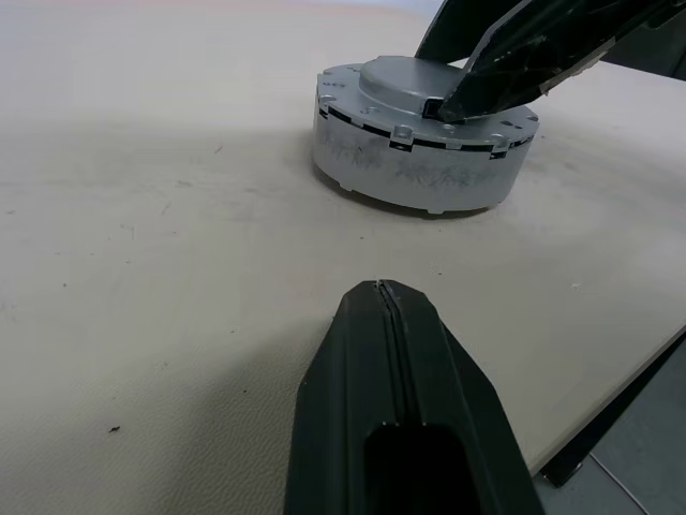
The depth of the spot at pixel column 270, row 267 is 135 millimeters.
The estimated depth of the spot at pixel column 637, row 205 from the camera is 214 millimeters.
Between the spot at pixel column 595, row 273 and the spot at pixel column 77, row 475, the one that lies farther from the camera is the spot at pixel column 595, row 273.
From the viewpoint of this photo, the spot at pixel column 119, row 328 is 103 millimeters away.
The distance from the camera to the spot at pixel column 360, row 209 is 162 millimeters.
The spot at pixel column 61, row 464 has a depth from the camera of 78 millimeters.
